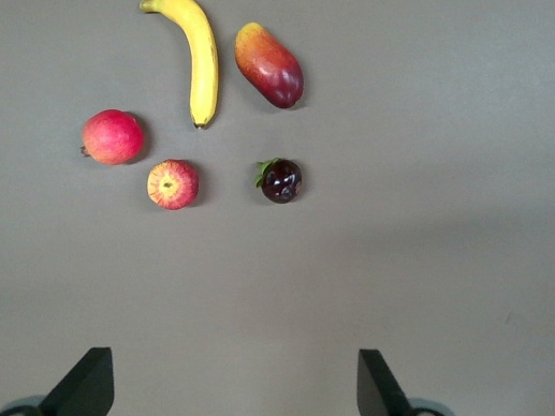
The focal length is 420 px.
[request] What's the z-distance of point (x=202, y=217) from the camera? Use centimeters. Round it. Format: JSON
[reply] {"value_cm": 63}
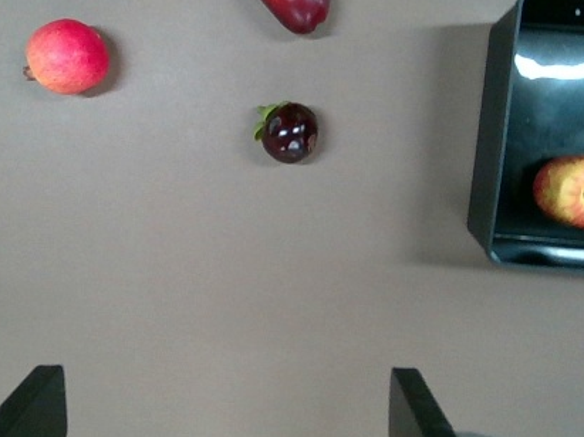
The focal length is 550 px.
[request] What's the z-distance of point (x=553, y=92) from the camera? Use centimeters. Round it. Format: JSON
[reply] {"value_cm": 57}
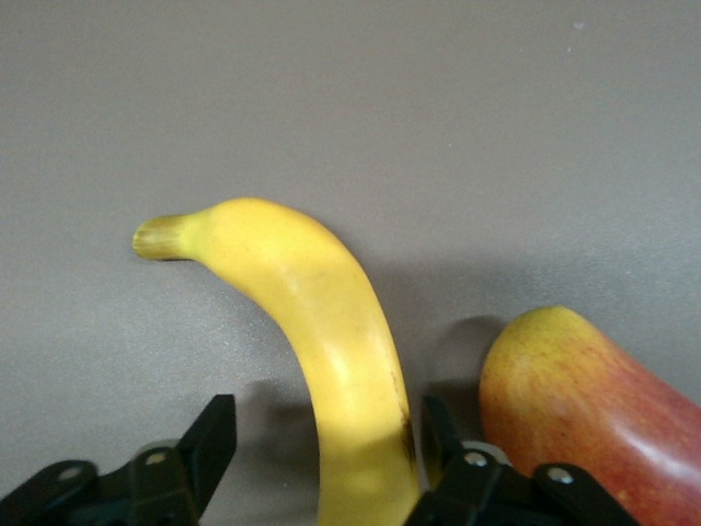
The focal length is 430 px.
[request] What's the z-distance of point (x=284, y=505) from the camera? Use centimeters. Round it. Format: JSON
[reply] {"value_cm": 17}
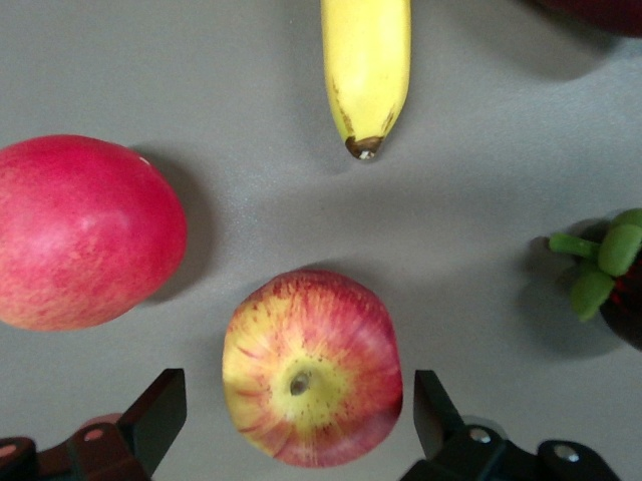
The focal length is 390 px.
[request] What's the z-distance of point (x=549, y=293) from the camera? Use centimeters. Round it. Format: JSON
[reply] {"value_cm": 19}
